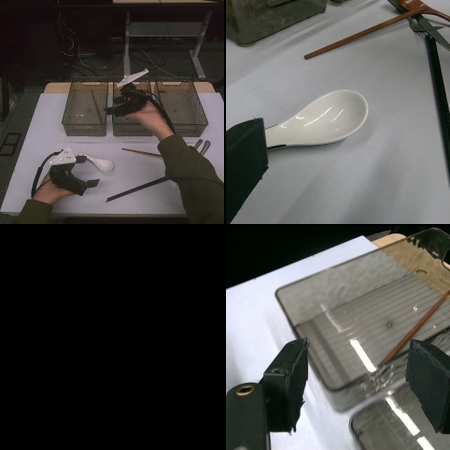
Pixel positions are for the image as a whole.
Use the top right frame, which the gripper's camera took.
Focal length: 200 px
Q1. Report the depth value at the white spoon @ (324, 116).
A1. 158 millimetres

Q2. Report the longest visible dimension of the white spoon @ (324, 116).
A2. 71 millimetres

